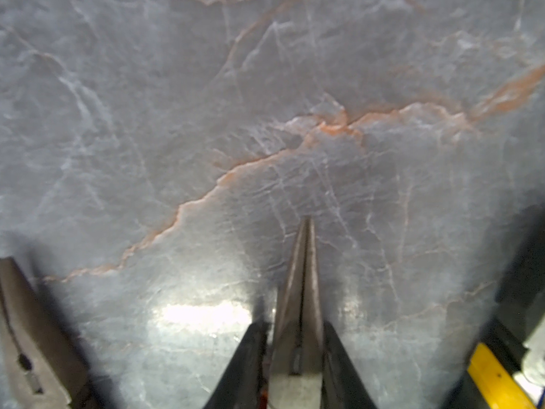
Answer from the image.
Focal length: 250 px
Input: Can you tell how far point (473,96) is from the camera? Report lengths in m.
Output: 0.067 m
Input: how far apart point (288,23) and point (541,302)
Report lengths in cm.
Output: 10.9 cm
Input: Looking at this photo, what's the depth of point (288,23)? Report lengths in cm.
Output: 6.6 cm
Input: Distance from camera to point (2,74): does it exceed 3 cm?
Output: yes
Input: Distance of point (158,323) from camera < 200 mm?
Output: yes
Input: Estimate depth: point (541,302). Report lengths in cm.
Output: 7.2 cm
